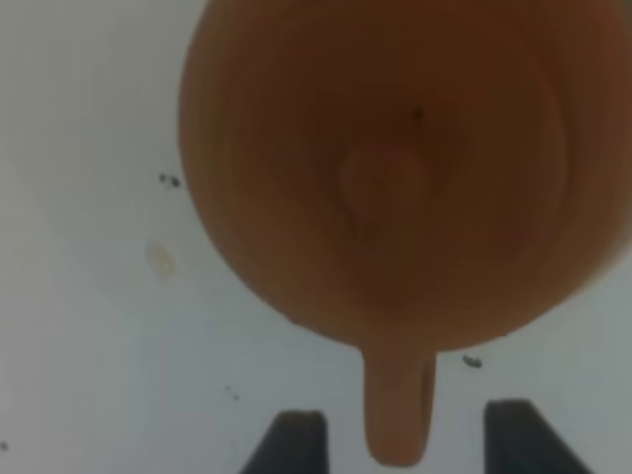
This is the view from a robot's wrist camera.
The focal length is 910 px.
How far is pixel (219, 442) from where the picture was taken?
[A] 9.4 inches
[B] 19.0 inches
[A]
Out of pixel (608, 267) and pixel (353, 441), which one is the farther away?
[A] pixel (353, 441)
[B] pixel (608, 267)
[A]
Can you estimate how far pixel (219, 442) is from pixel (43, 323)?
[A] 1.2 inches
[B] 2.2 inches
[B]
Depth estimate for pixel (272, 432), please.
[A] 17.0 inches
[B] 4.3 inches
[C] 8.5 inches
[B]
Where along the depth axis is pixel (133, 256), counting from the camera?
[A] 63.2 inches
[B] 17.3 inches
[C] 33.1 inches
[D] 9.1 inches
[D]
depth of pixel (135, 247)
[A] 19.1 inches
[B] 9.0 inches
[B]
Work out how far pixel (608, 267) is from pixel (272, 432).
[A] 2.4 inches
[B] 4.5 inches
[B]
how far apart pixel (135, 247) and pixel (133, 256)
0.1 inches
